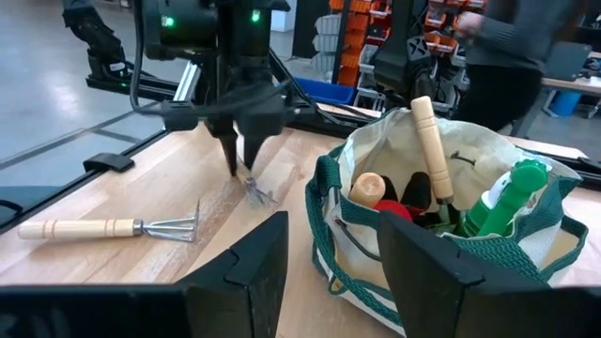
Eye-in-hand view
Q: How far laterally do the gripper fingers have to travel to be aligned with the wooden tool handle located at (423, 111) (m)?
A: right: 0.09
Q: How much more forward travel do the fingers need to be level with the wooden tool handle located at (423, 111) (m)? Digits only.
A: 0.16
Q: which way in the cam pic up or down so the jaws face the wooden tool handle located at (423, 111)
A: up
